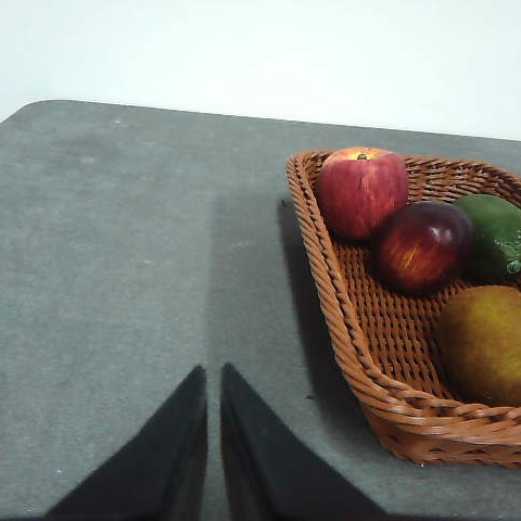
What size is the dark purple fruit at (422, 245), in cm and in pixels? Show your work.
Real span ≈ 6.4 cm
Edge pixels: (422, 201), (422, 295)
Span in pixels = 295 − 201 = 94 px
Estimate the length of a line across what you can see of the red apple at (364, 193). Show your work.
Real span ≈ 6.9 cm
Edge pixels: (349, 147), (376, 229)
Span in pixels = √((376 − 349)² + (229 − 147)²) = 86 px
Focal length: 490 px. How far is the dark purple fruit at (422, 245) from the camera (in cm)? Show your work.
Distance from the camera = focal length × real span ÷ span in pixels = 490 × 6.4 ÷ 94 = 33.4 cm
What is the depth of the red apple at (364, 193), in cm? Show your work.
Distance from the camera = focal length × real span ÷ span in pixels = 490 × 6.9 ÷ 86 = 39.3 cm
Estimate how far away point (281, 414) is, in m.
0.262
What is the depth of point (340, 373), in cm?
28.9
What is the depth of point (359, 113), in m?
0.707
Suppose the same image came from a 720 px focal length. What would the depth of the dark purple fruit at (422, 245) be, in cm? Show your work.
Distance from the camera = focal length × real span ÷ span in pixels = 720 × 6.4 ÷ 94 = 49.0 cm
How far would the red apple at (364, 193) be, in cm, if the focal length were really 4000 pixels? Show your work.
Distance from the camera = focal length × real span ÷ span in pixels = 4000 × 6.9 ÷ 86 = 320.9 cm
